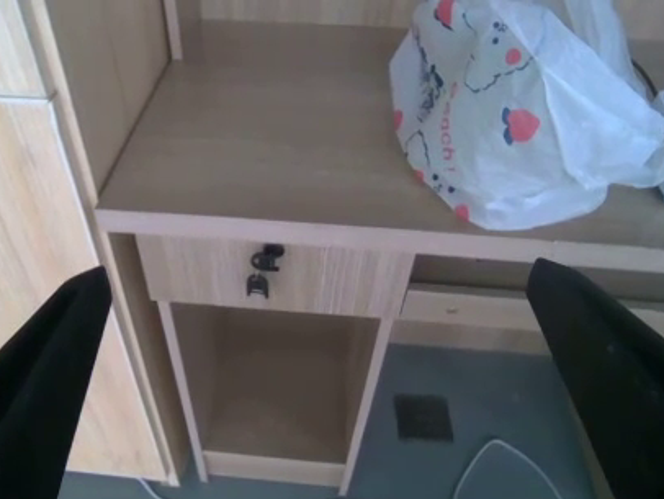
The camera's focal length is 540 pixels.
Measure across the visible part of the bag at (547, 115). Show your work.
Real size ≈ 23.9 cm
Edge pixels: (394, 115), (661, 115)
Size in the image = 661 − 394 = 267 px
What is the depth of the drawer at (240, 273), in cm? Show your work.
Real size ≈ 28.4 cm
Edge pixels: (144, 267), (406, 286)
Size in the image = √((406 − 144)² + (286 − 267)²) = 263 px
Depth = focal length × real size ÷ size in the image = 540 × 28.4 ÷ 263 = 58.3 cm
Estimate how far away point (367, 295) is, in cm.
58.9
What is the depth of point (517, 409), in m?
1.119
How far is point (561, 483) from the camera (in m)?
1.027
